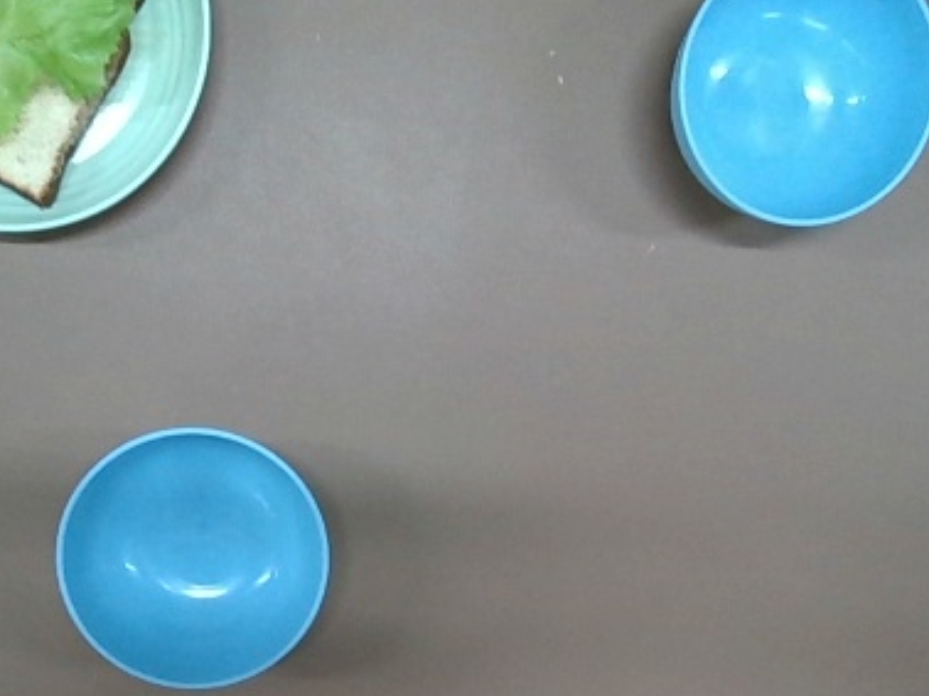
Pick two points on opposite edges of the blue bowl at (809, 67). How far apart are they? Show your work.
True span ~ 13.3 cm
Edge pixels: (693, 22), (926, 139)
Apparent span = sqrt((926 - 693)**2 + (139 - 22)**2) = 261 px
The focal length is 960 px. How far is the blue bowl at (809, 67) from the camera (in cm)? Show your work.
Depth = focal length * true span / apparent span = 960 * 13.3 / 261 = 48.9 cm
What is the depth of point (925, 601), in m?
0.57
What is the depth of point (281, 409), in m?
0.52
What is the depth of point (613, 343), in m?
0.53
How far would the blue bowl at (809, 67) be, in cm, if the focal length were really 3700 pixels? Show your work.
Depth = focal length * true span / apparent span = 3700 * 13.3 / 261 = 188.5 cm
